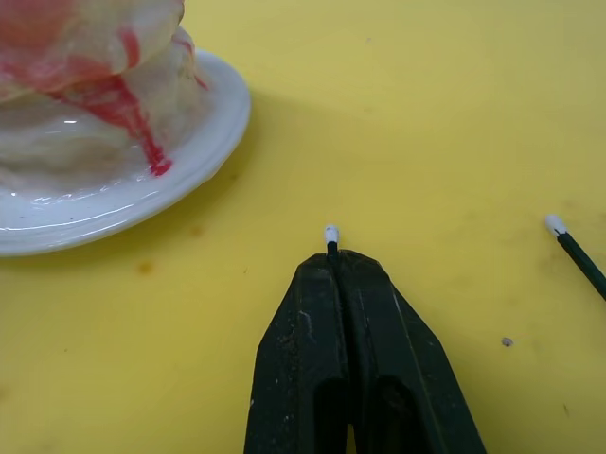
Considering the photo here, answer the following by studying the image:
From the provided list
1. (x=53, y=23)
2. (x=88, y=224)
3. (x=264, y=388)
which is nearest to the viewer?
(x=264, y=388)

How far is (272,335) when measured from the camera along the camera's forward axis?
69mm

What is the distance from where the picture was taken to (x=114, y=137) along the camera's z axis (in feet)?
0.345

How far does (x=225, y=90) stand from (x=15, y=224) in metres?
0.085

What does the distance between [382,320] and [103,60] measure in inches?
3.69

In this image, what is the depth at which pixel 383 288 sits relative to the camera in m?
0.077

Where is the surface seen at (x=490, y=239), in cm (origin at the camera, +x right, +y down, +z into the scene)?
(5.7, 0.5, 11.2)

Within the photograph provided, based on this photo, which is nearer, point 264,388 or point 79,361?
point 264,388

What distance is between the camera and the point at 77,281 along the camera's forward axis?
108 mm

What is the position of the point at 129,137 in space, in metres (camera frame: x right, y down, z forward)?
(-0.052, -0.026, 0.108)

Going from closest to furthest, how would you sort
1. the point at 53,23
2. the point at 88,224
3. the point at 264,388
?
the point at 264,388, the point at 53,23, the point at 88,224

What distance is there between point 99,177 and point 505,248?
0.123 metres

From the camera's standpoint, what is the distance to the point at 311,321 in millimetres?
68

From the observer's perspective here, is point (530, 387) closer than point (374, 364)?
No

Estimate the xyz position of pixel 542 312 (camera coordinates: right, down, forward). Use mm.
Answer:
(63, 23, 96)

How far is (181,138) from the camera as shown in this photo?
120mm

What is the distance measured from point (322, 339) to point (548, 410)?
0.191 feet

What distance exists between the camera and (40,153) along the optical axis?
3.96 inches

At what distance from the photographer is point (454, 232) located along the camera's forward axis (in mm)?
114

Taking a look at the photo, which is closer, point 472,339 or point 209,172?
point 472,339

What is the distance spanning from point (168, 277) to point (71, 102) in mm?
54

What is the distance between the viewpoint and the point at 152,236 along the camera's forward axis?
0.118 metres

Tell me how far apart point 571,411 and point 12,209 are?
0.508 feet
